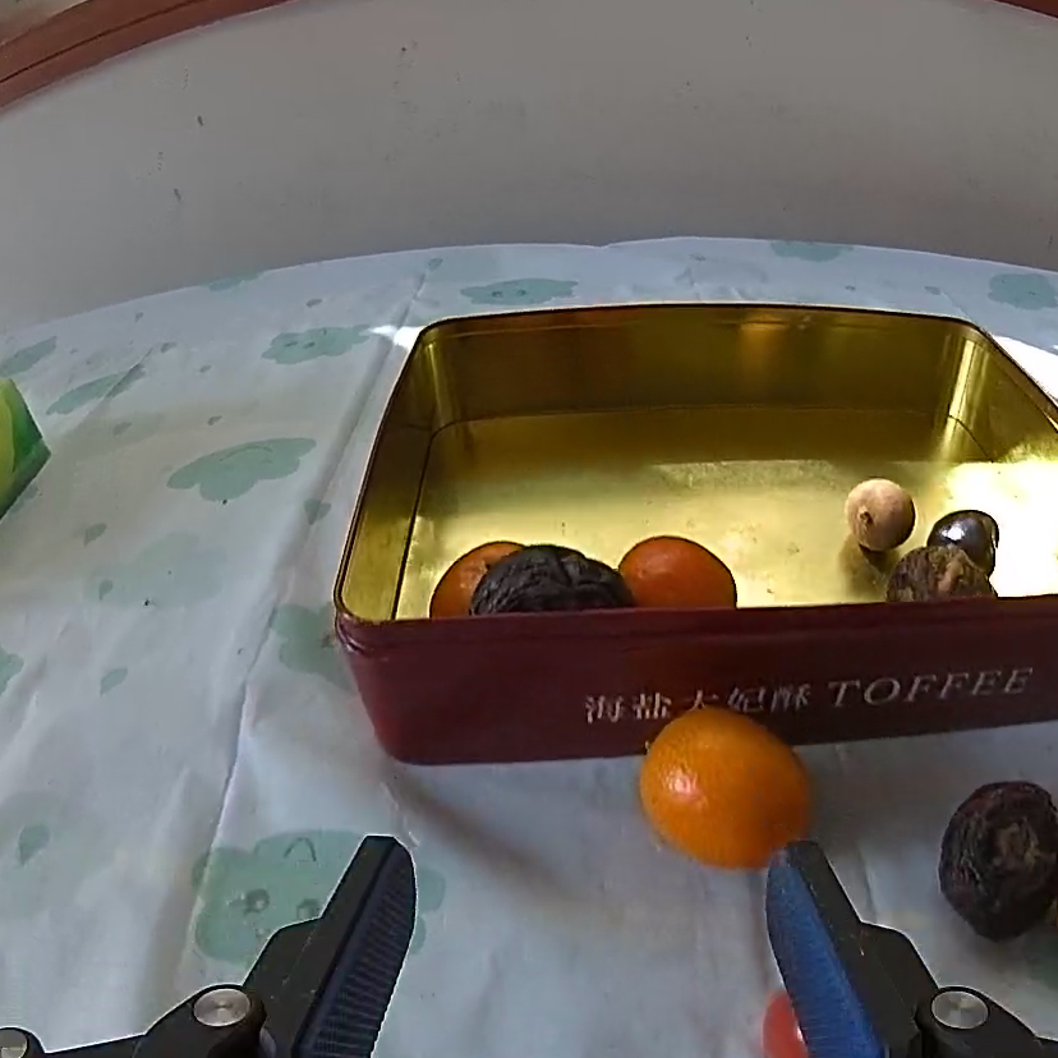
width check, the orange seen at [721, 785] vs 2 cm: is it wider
yes

